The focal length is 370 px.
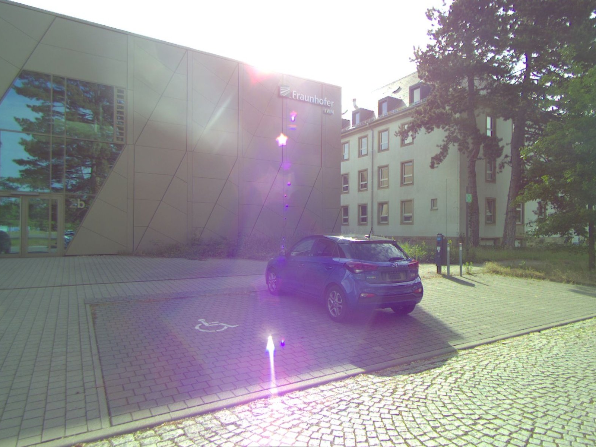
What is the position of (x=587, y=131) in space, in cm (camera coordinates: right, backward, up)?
(998, -1306, 305)

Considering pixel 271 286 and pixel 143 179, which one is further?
pixel 143 179

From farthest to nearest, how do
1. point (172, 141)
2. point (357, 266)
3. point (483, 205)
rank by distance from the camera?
point (483, 205) > point (172, 141) > point (357, 266)

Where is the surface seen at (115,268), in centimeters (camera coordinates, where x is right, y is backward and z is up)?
(-584, -1152, -137)

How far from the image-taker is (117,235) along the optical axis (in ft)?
53.6

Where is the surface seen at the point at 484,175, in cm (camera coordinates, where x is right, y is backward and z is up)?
(1536, -3087, 382)

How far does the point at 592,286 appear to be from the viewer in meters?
11.0

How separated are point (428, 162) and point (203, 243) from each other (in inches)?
882

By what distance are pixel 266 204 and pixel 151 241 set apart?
6406 mm

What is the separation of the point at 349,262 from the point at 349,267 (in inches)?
4.5

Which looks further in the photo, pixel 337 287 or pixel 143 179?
pixel 143 179

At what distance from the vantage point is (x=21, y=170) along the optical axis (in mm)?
34137

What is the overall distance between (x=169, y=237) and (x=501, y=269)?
1428cm

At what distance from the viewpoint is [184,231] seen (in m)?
18.0

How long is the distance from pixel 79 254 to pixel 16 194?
3333 millimetres

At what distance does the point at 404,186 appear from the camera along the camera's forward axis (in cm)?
3403

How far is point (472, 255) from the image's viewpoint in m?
18.5

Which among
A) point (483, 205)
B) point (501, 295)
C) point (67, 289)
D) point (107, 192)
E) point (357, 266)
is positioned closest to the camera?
point (357, 266)

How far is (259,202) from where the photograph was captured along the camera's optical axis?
66.5ft

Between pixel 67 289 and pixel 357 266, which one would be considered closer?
pixel 357 266

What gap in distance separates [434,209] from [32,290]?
2925 centimetres

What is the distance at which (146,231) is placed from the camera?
17.0 meters

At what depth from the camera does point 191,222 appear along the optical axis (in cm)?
1818
